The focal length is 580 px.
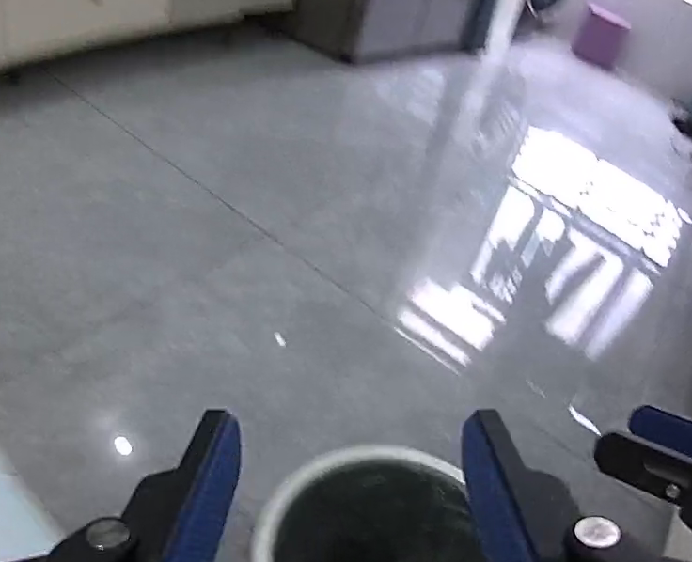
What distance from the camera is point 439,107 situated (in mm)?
1978

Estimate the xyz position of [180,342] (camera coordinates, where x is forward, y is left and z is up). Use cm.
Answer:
(92.2, 27.1, -10.2)

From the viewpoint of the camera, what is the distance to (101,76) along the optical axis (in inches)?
62.08

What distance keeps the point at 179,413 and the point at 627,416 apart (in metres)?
0.846

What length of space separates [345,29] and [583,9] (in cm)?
234.7

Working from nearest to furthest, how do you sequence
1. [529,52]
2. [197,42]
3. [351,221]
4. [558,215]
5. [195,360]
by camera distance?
[195,360] → [351,221] → [558,215] → [197,42] → [529,52]

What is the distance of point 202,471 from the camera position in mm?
97

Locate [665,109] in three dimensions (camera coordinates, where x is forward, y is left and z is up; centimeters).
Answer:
(312.1, -200.2, 107.1)

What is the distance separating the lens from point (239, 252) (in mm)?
1131

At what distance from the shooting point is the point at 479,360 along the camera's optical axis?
106.8cm

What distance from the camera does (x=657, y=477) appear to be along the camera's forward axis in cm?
18.8

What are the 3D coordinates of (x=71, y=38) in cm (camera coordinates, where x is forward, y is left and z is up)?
(140.9, 78.1, 68.7)

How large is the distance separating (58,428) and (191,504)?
0.778m

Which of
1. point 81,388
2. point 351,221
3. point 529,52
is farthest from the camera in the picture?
point 529,52

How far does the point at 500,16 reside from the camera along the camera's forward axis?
102.35 inches

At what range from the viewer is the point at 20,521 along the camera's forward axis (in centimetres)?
22.5

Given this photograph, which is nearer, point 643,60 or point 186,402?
point 186,402

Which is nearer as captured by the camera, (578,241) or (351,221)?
(351,221)

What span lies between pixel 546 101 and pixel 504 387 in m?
1.833

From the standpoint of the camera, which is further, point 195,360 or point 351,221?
point 351,221

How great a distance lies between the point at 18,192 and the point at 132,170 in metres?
0.273

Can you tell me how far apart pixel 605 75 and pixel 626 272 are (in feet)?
7.723

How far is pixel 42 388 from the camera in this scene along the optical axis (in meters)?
0.779
